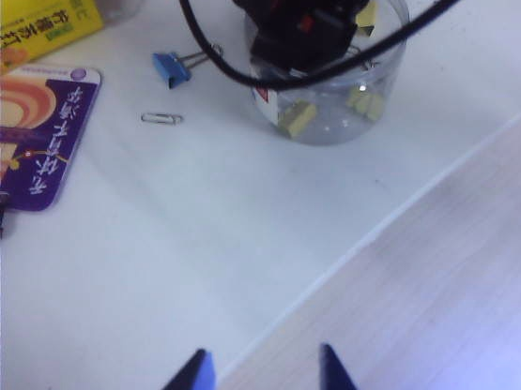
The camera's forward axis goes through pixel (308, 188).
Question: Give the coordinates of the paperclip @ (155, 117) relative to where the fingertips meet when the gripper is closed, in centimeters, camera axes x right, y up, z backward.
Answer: (-9.6, 8.7, -19.8)

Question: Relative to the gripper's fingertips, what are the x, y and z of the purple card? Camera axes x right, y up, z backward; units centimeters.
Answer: (-16.7, 9.9, -19.4)

